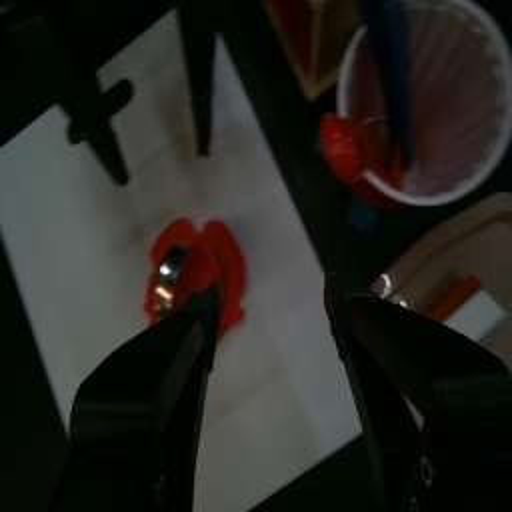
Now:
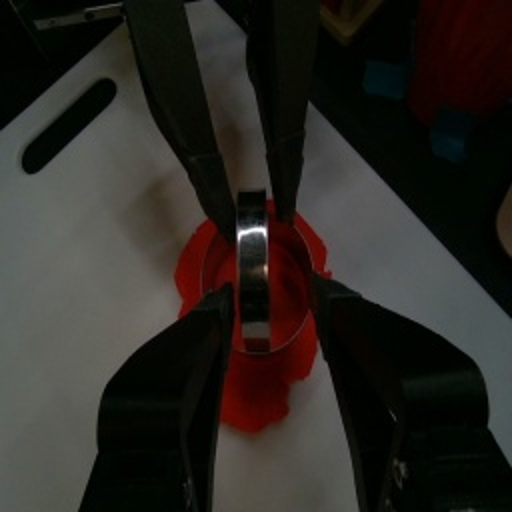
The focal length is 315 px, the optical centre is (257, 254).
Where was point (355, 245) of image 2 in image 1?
[270, 269]
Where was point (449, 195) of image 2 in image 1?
[349, 255]
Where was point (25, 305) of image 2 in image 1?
[60, 237]
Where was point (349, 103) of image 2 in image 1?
[298, 154]
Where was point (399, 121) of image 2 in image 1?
[332, 182]
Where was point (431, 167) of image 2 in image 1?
[343, 228]
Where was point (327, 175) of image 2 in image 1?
[266, 210]
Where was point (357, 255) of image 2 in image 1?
[270, 277]
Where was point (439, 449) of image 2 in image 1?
on the gripper
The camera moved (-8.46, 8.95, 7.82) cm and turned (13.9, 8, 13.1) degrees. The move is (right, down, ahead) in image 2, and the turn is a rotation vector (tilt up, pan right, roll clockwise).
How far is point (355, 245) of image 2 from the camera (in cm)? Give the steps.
Match in image 1: (270, 269)
Lens distortion: small
Without the rotation = (270, 269) rotated by (-13.9, -8, -13.1) degrees = (238, 349)
Shift in x = 238 - 355 = -117 px
Pixels from centre = 238 - 257 = -19 px
Depth = (focal length * move right - pixels from centre * move ahead) / shift = (315 * (-8.46) - (-19) * 7.82) / (-117) = (-2664.9 - (-148.58)) / (-117) = -2516.32 / (-117) = 21.5 cm
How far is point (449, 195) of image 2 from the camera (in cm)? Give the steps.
Match in image 1: (349, 255)
Lens distortion: small, but non-square pixels can throw off triangulation
Estimated depth ≈ 22.2 cm
